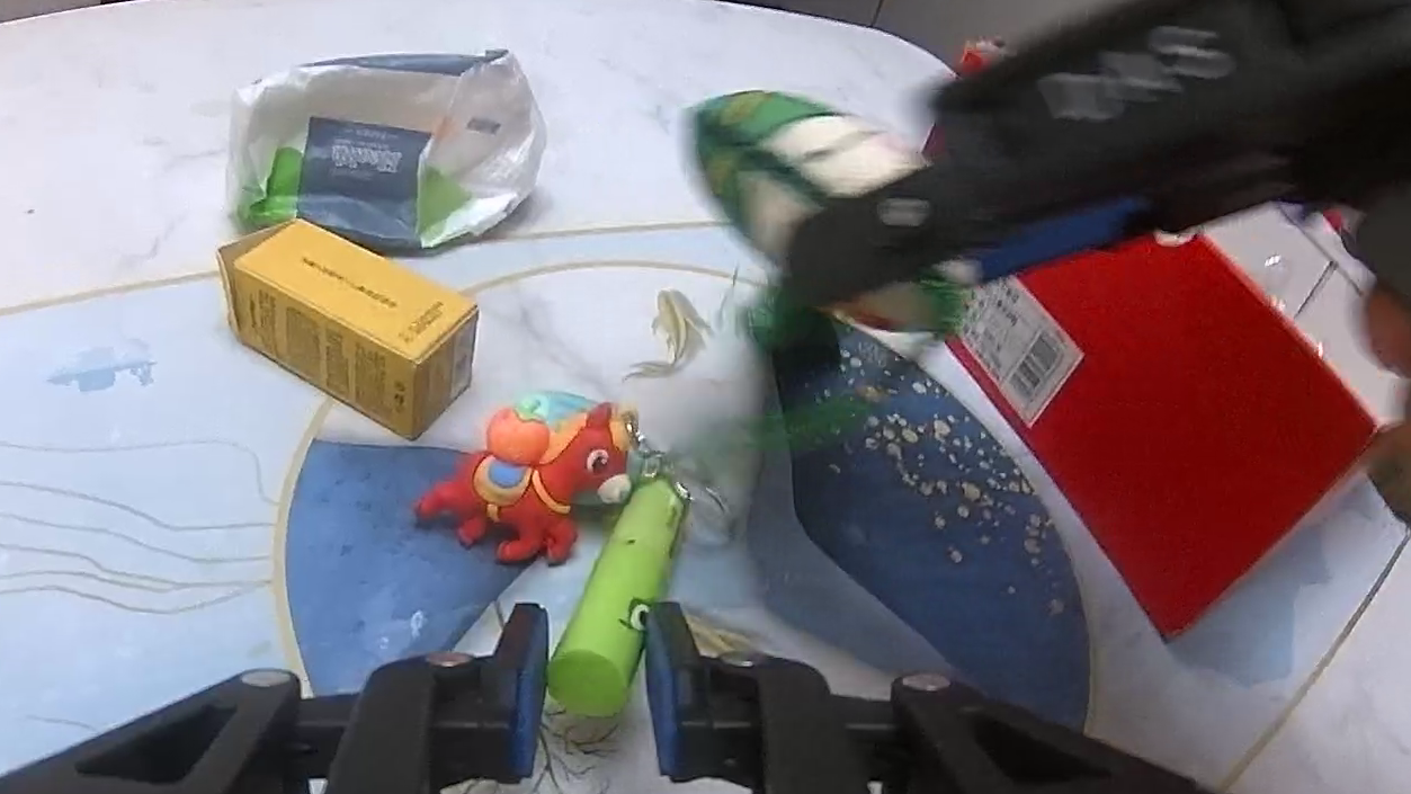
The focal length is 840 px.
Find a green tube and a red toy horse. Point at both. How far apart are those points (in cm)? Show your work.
Green tube: pixel (627, 599), depth ~ 16.0 cm
Red toy horse: pixel (526, 487), depth ~ 20.4 cm
Difference in the image plane ~ 3.0 cm
Depth difference = 20.4 - 16.0 = 4.4 cm
Straight-line distance = sqrt(difference in the image plane**2 + depth difference**2) = sqrt(3.0**2 + 4.4**2) = 5.3 cm
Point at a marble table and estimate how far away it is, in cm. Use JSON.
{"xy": [2, 132], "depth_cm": 30.5}
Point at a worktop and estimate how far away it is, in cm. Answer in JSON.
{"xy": [2, 199], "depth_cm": 27.4}
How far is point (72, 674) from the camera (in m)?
0.164
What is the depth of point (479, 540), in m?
0.212
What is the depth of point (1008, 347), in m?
0.291
